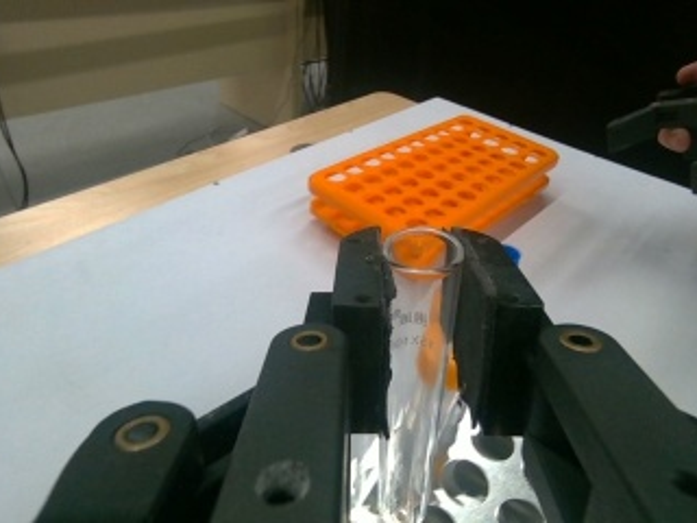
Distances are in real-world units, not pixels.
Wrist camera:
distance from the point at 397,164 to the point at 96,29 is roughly 1.39 m
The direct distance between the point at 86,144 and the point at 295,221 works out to 1.84 m.
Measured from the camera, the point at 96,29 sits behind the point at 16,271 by 1.06 m.
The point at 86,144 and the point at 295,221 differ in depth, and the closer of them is the point at 295,221.
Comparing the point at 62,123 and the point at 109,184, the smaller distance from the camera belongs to the point at 109,184.
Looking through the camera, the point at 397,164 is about 0.43 m away.
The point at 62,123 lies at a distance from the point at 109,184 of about 1.87 m.
